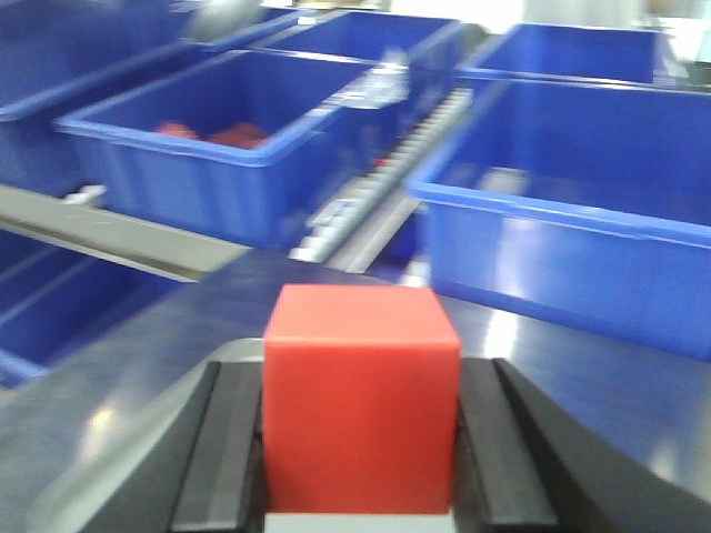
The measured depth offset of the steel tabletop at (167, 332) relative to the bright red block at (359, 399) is 473 millimeters.
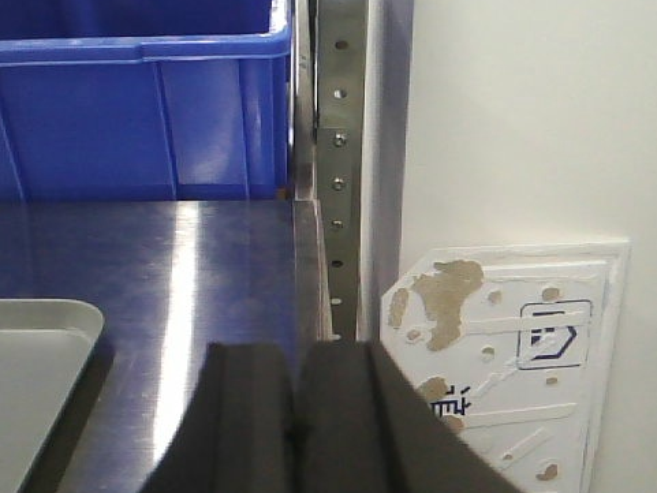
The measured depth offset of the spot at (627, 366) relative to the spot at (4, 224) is 415 millimeters.
